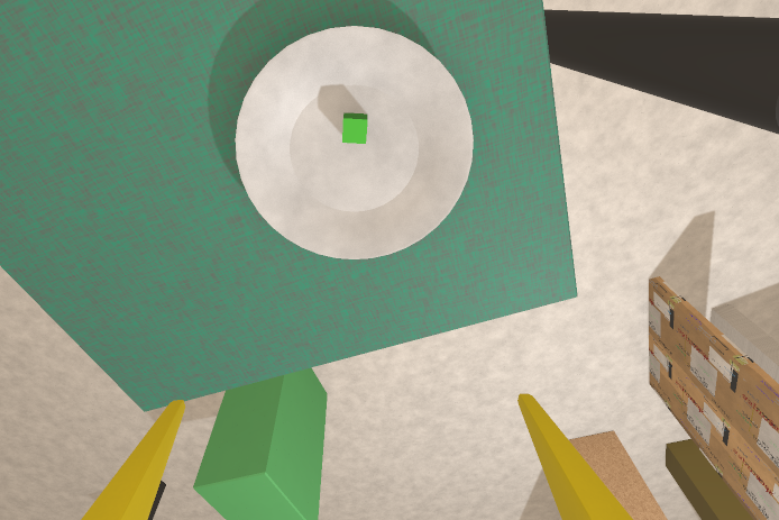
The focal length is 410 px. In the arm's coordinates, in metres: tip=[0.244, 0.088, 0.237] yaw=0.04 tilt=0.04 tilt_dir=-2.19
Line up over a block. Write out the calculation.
Block: at (355, 128)
Spot straight below the gripper: (354, 143)
Gap right in the picture ~ 0.001 m
Gap up in the picture ~ 0.018 m
Picture right, in the arm's axes = (cos(yaw), sin(yaw)) = (cos(0.04), sin(0.04)) = (0.999, 0.040)
Picture up, in the arm's axes = (-sin(yaw), cos(yaw)) = (-0.040, 0.999)
Move = gap right * picture right + gap up * picture up = 0.001 * (0.999, 0.040) + 0.018 * (-0.040, 0.999) = (0.000, 0.018) m
New position = tip + move = (0.244, 0.088) + (0.000, 0.018) = (0.244, 0.106) m
Distance to move = sqrt(0.000**2 + 0.018**2) = 0.018 m
Already lined up (within 0.02 m)? 0.018 < 0.02, so yes
